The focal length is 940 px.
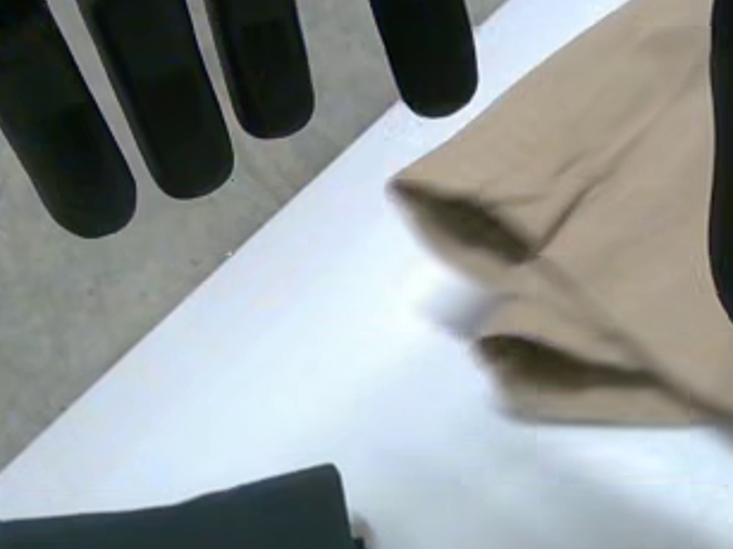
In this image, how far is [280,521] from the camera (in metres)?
0.297

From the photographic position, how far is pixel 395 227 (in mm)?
525

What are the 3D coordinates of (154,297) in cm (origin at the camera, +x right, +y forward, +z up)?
(-15.6, 69.3, -1.7)

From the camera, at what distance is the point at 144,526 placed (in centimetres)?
29.6

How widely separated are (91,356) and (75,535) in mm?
404

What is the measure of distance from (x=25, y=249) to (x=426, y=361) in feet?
1.233

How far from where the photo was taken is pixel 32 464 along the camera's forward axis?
628 mm

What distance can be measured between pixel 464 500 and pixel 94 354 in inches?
17.36

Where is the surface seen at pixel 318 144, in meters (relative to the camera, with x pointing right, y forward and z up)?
(-0.037, 0.728, 0.100)

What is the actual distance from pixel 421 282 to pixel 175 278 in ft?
0.987

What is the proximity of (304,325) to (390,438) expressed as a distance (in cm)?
15.2

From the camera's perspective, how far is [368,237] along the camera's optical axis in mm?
543

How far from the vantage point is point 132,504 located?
18.39 inches

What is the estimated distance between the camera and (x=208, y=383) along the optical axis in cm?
52.9

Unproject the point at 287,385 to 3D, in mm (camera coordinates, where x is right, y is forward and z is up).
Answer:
(-38, 455, -54)

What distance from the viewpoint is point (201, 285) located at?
69.4 centimetres

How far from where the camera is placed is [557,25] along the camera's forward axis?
0.628 meters
